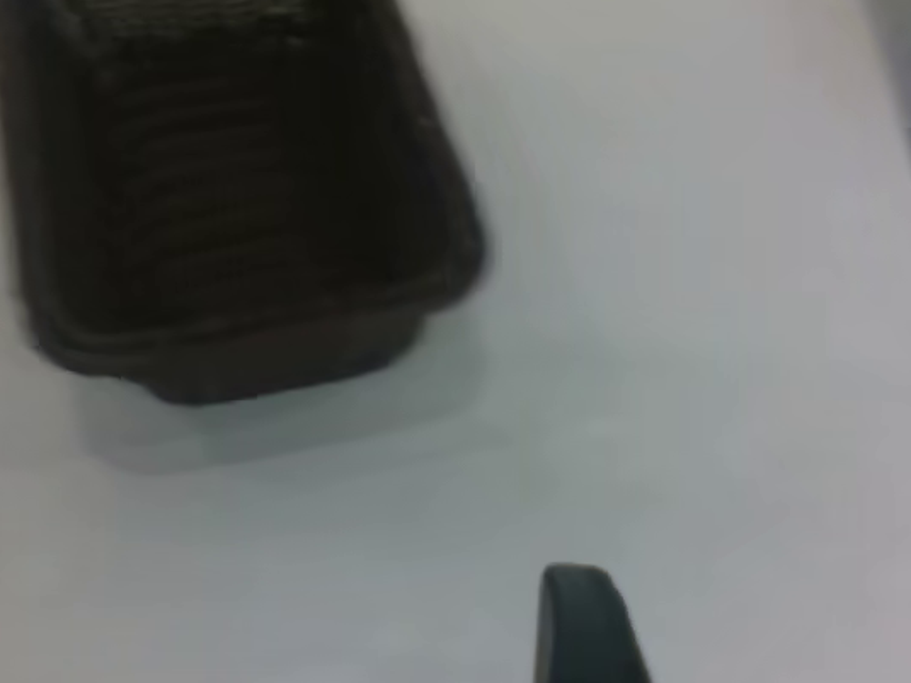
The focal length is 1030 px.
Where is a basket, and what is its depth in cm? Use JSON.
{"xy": [247, 220], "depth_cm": 53.9}
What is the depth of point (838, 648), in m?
0.453
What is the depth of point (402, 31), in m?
0.473
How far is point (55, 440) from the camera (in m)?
0.494
